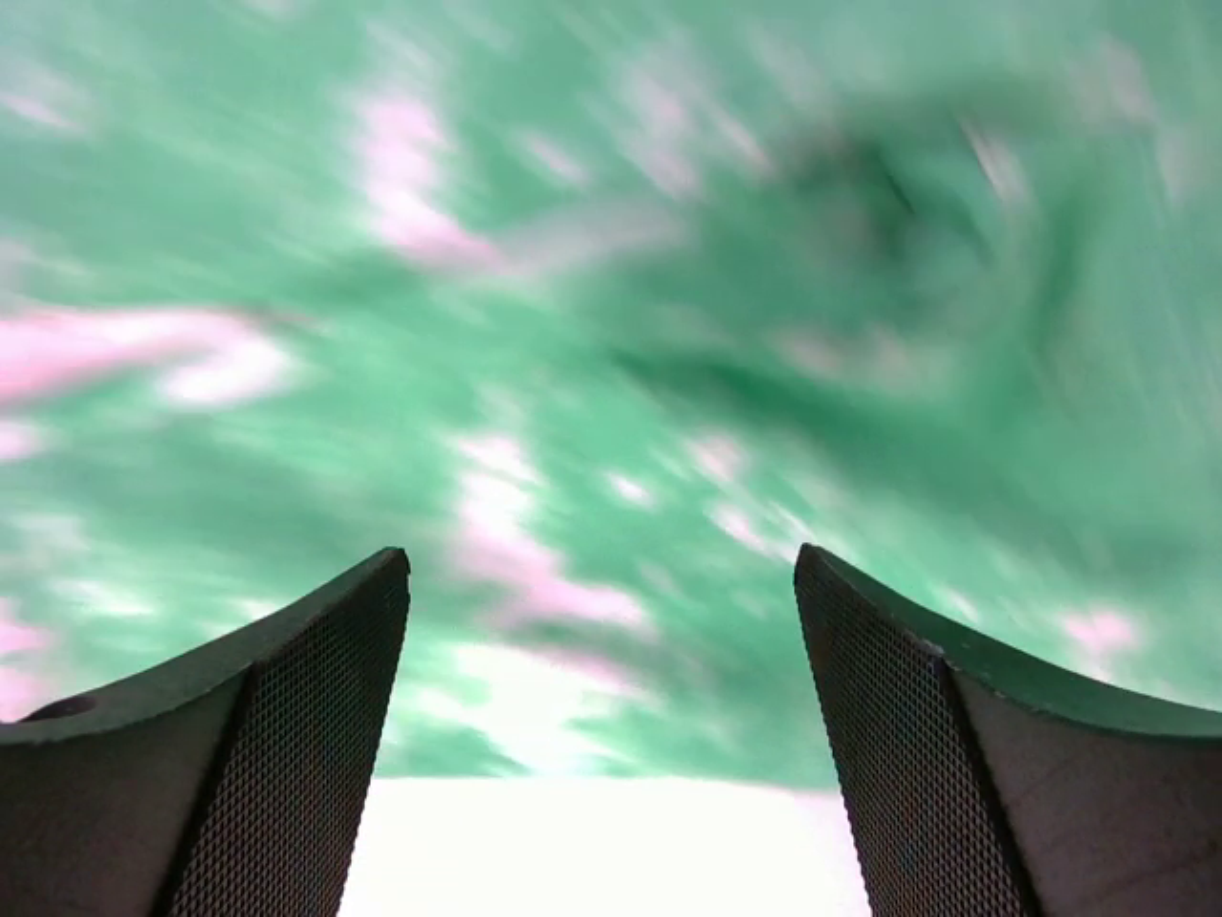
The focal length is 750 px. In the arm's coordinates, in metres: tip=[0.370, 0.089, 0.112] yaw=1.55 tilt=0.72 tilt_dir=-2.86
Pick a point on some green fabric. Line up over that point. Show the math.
Green fabric: at (587, 304)
Going straight down, the gripper lands at: (677, 470)
Gap right in the image ≈ -0.027 m
Gap up in the image ≈ 0.052 m
Image right, in the arm's axes = (cos(yaw), sin(yaw)) = (cos(1.55), sin(1.55)) = (0.021, 1.000)
Image up, in the arm's axes = (-sin(yaw), cos(yaw)) = (-1.000, 0.021)
Move = gap right * image right + gap up * image up = -0.027 * (0.021, 1.000) + 0.052 * (-1.000, 0.021) = (-0.053, -0.026) m
New position = tip + move = (0.370, 0.089) + (-0.053, -0.026) = (0.317, 0.063) m
Length of the move = sqrt((-0.053)^2 + (-0.026)^2) = 0.059 m
Lined up already (within 0.02 m)? 0.059 >= 0.02, so no
